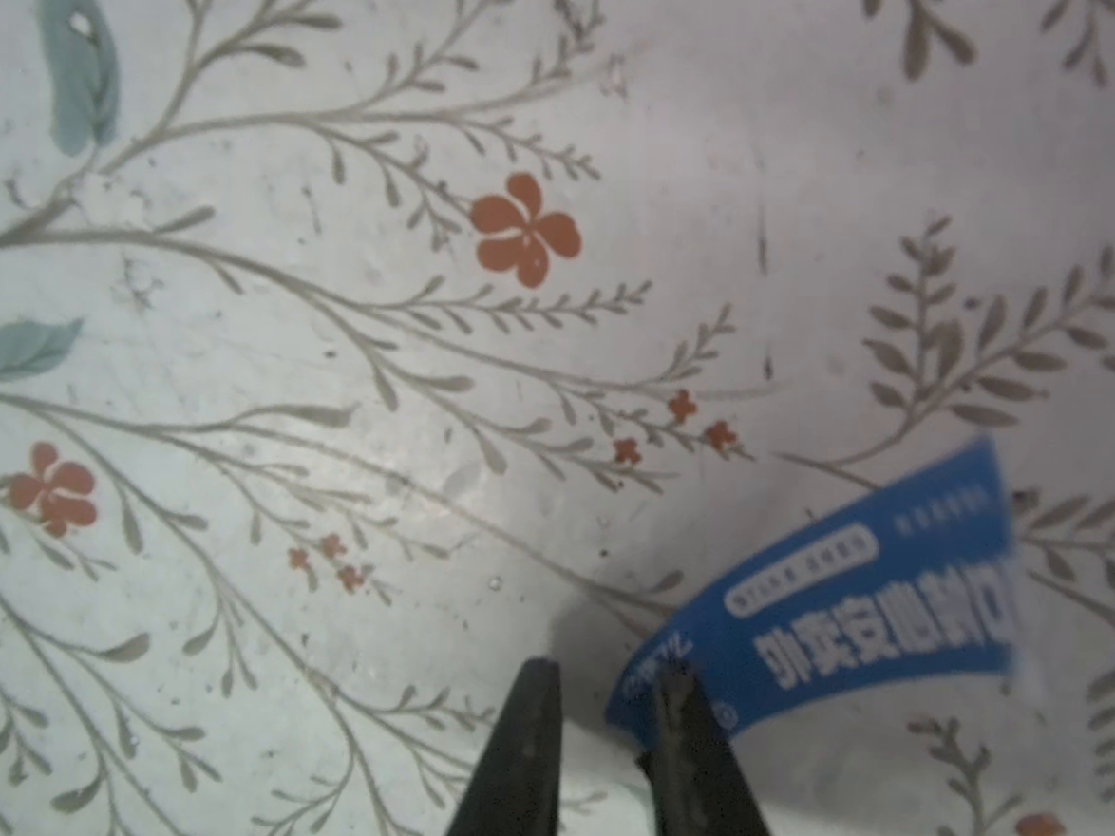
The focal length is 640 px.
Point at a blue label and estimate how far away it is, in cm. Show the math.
Location: (878, 597)
Opposite edges: (654, 635), (1013, 551)
Size in the image = sqrt((1013 - 654)^2 + (635 - 551)^2) = 369 px
Real size ≈ 5.2 cm
Depth = focal length * real size / size in the image = 640 * 5.2 / 369 = 9.0 cm
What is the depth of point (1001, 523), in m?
0.087
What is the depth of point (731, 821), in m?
0.065
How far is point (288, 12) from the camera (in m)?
0.086
